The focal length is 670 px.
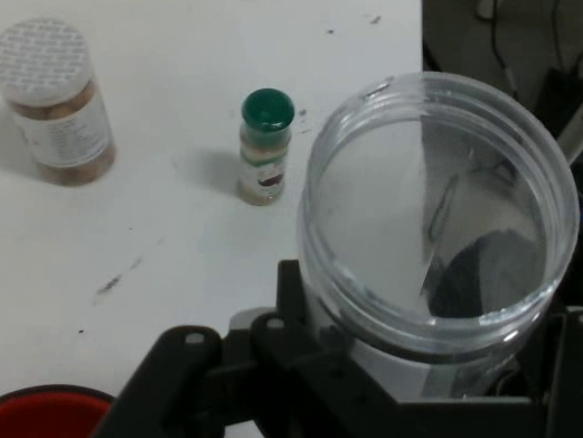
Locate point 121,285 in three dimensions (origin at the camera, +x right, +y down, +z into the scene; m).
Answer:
(-0.126, 0.049, 0.504)

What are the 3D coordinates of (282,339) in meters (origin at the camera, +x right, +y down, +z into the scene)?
(-0.002, 0.025, 0.139)

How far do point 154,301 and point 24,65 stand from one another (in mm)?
186

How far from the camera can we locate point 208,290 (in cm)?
50.8

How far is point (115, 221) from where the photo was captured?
1.733ft

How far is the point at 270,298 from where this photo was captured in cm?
50.9

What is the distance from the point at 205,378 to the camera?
5.28 inches

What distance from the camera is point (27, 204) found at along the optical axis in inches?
20.81

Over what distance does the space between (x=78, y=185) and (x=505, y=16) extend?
1101 millimetres

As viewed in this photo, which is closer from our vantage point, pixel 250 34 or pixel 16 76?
pixel 16 76

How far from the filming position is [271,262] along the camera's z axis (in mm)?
523

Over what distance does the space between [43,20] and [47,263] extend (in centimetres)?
17.4

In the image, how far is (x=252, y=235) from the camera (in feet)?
1.745

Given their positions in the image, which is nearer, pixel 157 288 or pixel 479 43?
pixel 157 288

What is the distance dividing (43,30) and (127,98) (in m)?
0.128

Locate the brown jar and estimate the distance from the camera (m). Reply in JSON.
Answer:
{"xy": [54, 101], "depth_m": 0.448}

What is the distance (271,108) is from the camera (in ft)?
1.526

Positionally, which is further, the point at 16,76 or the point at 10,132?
the point at 10,132
